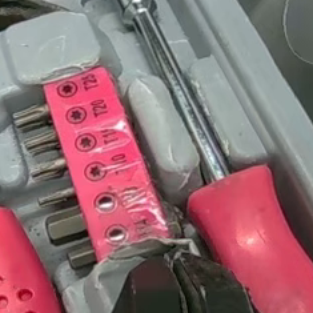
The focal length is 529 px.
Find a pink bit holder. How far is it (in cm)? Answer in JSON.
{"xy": [99, 158], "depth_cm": 10.3}
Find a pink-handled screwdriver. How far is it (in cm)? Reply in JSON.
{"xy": [286, 283], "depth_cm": 8.9}
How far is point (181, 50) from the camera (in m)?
0.121
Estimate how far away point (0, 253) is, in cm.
9.8
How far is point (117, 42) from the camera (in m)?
0.125
